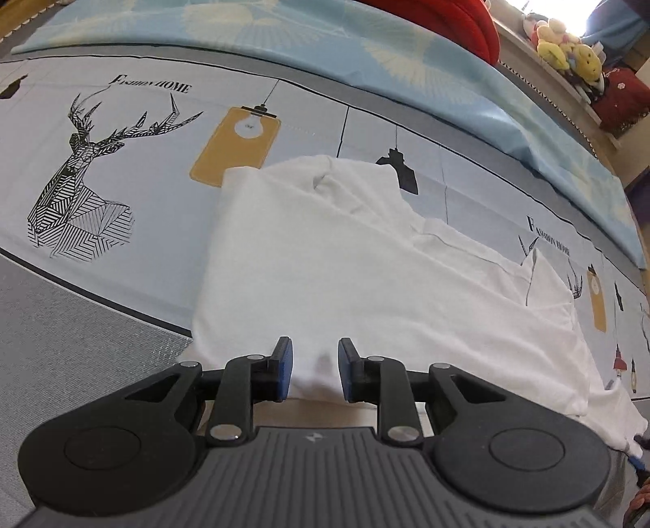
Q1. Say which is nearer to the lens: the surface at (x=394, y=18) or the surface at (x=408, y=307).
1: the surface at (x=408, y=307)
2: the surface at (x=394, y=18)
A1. 1: the surface at (x=408, y=307)

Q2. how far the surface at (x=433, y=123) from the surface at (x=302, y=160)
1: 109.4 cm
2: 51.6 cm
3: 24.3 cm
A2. 3: 24.3 cm

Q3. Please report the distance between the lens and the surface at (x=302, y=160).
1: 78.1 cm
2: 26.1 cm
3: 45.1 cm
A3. 2: 26.1 cm

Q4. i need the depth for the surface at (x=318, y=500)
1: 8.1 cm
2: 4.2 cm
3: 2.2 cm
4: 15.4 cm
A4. 2: 4.2 cm

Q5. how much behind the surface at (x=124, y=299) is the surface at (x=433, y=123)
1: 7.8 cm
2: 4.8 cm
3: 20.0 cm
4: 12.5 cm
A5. 3: 20.0 cm

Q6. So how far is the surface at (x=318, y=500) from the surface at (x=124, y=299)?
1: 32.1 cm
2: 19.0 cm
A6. 2: 19.0 cm

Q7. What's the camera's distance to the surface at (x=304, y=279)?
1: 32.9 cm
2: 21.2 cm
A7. 2: 21.2 cm

